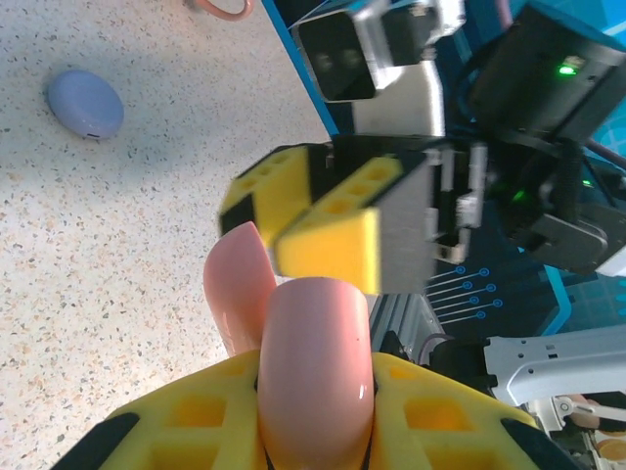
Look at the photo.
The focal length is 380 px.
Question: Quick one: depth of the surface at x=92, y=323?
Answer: 9 inches

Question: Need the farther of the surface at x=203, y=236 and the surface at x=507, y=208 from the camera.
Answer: the surface at x=203, y=236

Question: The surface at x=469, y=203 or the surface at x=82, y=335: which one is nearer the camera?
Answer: the surface at x=469, y=203

